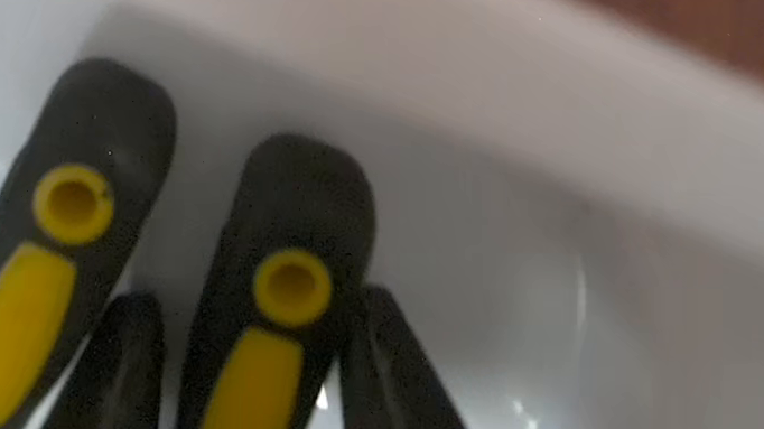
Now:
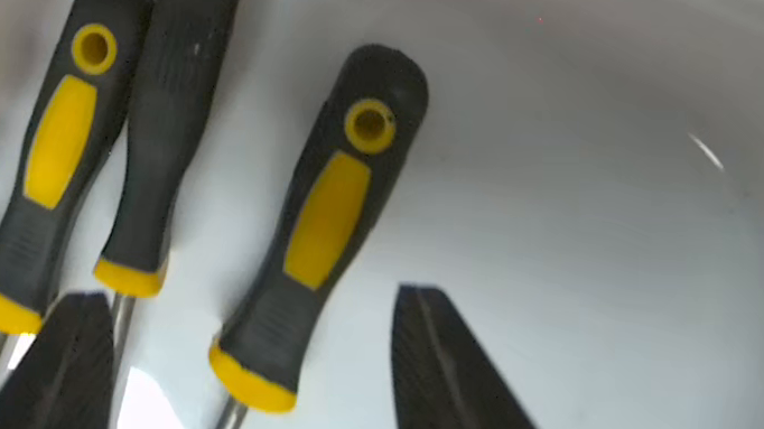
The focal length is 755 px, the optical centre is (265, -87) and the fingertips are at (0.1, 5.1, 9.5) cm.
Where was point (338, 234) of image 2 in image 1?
[29, 353]
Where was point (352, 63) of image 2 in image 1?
[58, 95]
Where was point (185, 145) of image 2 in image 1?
out of view
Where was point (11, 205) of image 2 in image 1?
out of view
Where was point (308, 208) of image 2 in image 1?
out of view
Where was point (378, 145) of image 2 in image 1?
[87, 231]
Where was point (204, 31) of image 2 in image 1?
out of view
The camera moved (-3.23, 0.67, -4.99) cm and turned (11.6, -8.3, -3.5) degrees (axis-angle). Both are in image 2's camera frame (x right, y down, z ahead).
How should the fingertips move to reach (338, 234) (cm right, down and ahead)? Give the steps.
In image 1: (29, 353)
Lens distortion: small
With the camera's turn undone = (29, 353) rotated by (-11.6, 8.3, 3.5) degrees = (85, 549)
Parallax in y = 549 - 234 = 315 px
Pixels from centre = 549 - (-87) = 636 px
Depth = (focal length * move down - pixels from centre * move ahead) / parallax = (755 * 0.67 - 636 * (-4.99)) / 315 = (505.85 - (-3173.64)) / 315 = 3679.49 / 315 = 11.7 cm
Right of the camera ≈ 1.1 cm
Down from the camera ≈ 4.6 cm
From the fingertips = (right, down, depth) - fingertips = (1.1, 4.6, 11.7) - (0.1, 5.1, 9.5) = (1.0, -0.5, 2.2) cm
Would closing now pinch that exact spot? no
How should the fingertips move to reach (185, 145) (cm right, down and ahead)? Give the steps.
In image 1: out of view, so can't triangulate
Depth by eye ≈ 13.1 cm
Right of the camera ≈ -1.4 cm
Down from the camera ≈ 3.7 cm
From the fingertips = (right, down, depth) - fingertips = (-1.4, 3.7, 13.1) - (0.1, 5.1, 9.5) = (-1.5, -1.4, 3.6) cm
Would closing now pinch that exact spot? no
